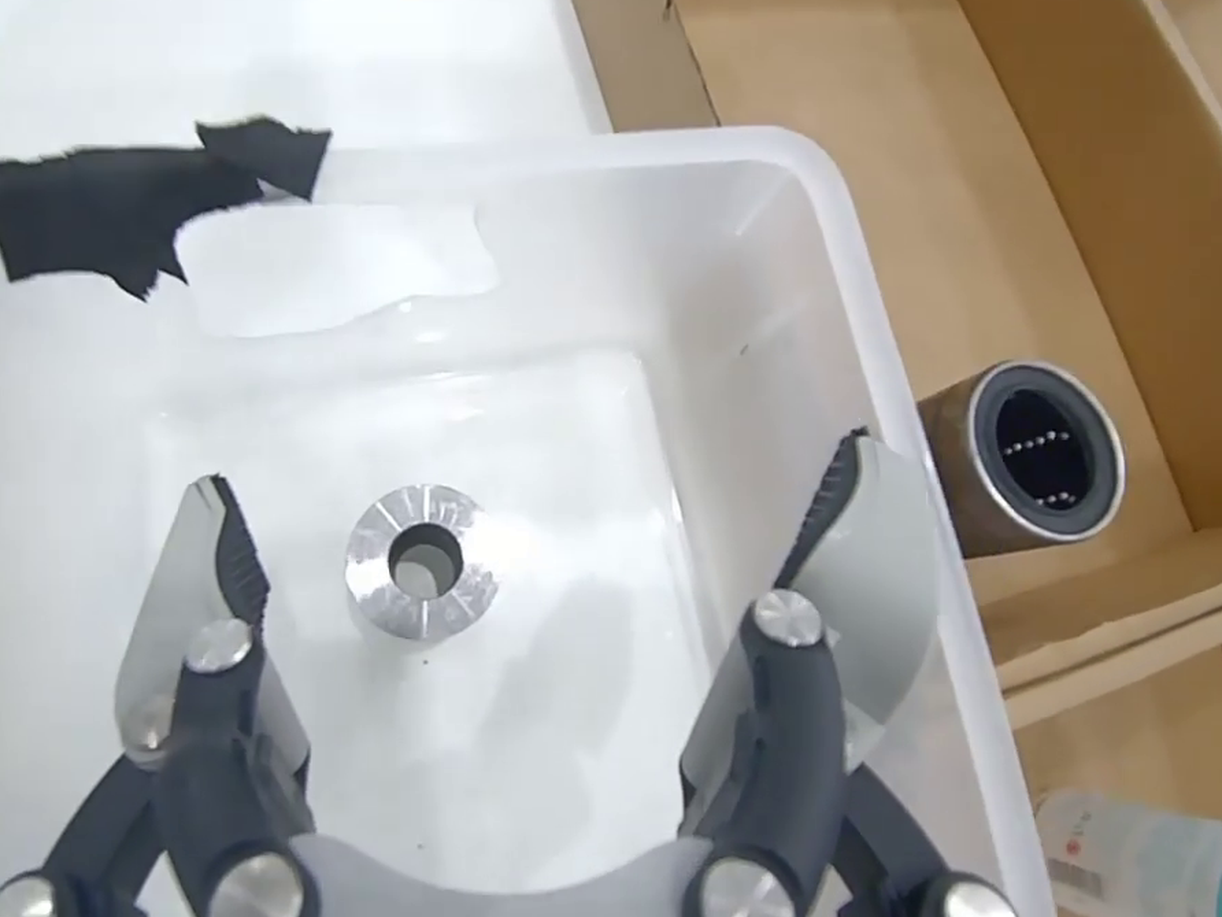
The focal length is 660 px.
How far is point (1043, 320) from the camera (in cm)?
26.5
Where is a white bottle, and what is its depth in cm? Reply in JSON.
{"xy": [1147, 868], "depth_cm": 16.8}
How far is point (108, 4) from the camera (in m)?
0.242
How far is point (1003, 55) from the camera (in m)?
0.291
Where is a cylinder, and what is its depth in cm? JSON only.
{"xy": [1030, 461], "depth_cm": 18.1}
